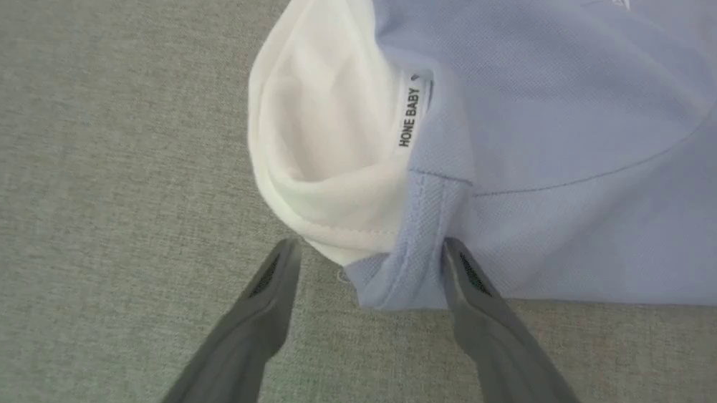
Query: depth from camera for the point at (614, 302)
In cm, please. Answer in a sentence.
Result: The point at (614, 302) is at a depth of 13.1cm.
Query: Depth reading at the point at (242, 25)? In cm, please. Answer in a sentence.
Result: In camera coordinates, the point at (242, 25) has a depth of 16.5cm.
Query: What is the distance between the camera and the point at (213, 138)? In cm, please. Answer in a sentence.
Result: The range from the camera to the point at (213, 138) is 14.2cm.
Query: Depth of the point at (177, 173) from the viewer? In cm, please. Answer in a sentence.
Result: In camera coordinates, the point at (177, 173) has a depth of 13.7cm.
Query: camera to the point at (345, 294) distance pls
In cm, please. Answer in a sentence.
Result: The point at (345, 294) has a depth from the camera of 12.7cm.
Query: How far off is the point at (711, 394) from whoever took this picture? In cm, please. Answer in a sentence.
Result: Measured from the camera, the point at (711, 394) is 12.4cm away.
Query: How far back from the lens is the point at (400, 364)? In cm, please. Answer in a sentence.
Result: Measured from the camera, the point at (400, 364) is 12.3cm away.
